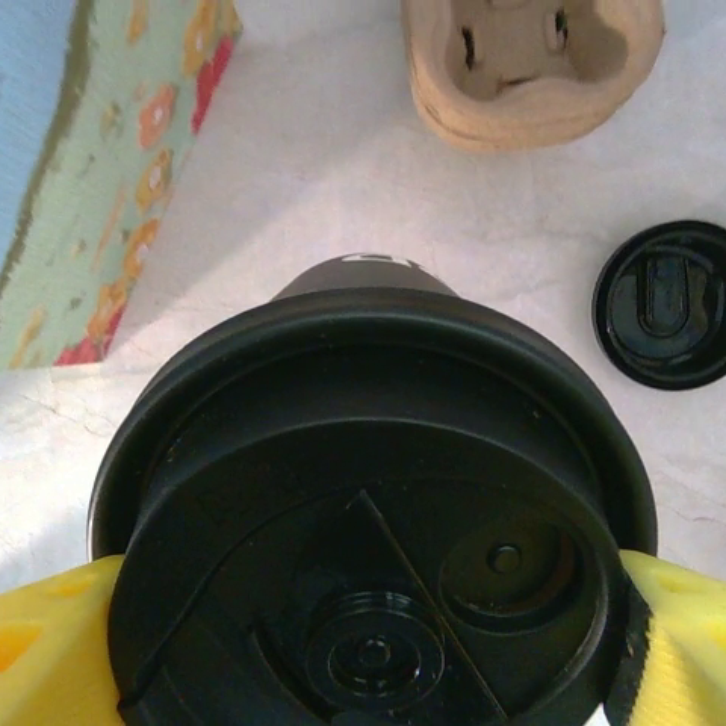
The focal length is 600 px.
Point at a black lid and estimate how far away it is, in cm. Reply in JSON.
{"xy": [679, 295], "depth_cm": 32.3}
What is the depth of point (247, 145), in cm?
33.8
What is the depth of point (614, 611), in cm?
8.0
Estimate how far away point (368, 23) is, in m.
0.333
